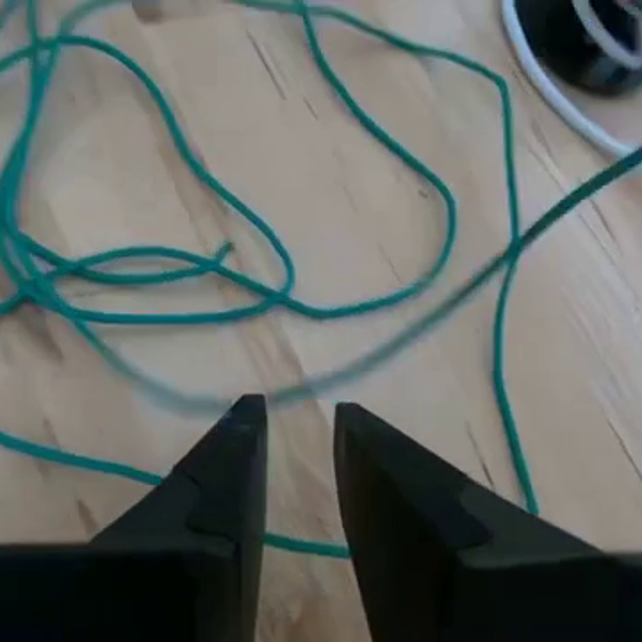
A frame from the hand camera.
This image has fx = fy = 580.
move needed by the fingertips to reach the small black spool, gripper frame
Use inches. A rough figure will do.
Answer: About 4 inches right, 3 inches up and 6 inches forward.
